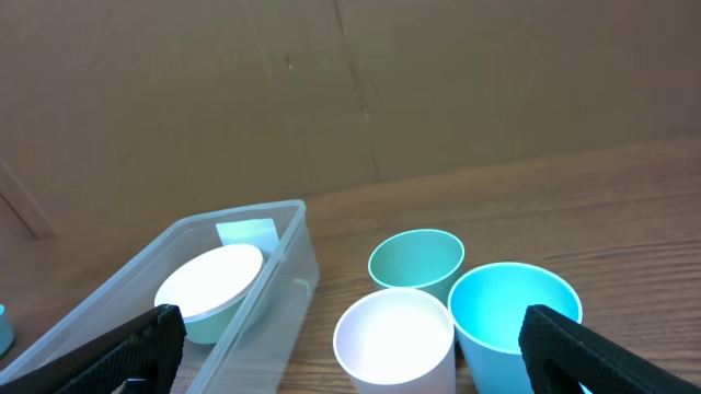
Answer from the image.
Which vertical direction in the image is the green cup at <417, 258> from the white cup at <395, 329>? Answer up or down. up
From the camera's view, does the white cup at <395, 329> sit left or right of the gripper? right
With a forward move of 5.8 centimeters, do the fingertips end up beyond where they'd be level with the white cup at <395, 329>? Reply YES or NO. NO
